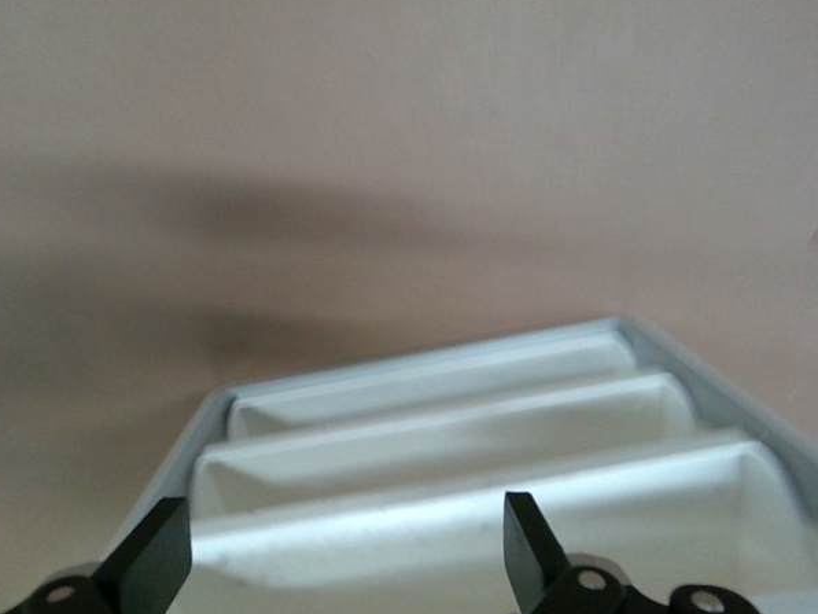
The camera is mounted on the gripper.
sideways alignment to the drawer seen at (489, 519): Right 5.3 centimetres.
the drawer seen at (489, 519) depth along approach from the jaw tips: 4.8 centimetres.
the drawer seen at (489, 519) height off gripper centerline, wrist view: Down 2.9 centimetres.
